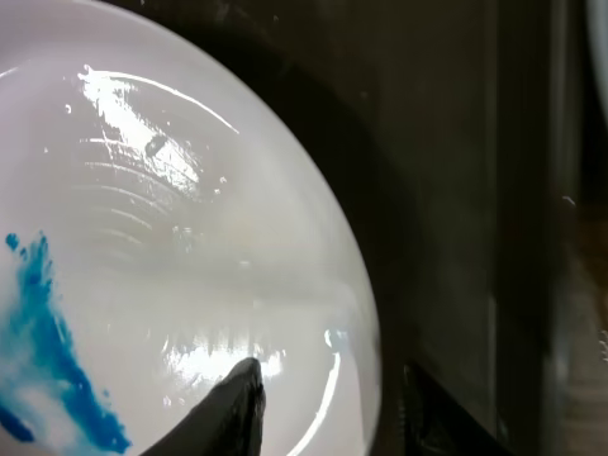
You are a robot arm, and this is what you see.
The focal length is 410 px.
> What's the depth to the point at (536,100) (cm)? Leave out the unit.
9.8
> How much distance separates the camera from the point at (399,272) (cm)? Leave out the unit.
11.8
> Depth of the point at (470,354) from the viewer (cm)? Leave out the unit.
11.9
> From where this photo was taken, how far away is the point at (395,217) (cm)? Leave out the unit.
11.5
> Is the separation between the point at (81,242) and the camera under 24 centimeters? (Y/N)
Y
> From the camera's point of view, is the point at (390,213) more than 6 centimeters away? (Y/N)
Y
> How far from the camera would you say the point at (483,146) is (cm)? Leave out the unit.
10.4
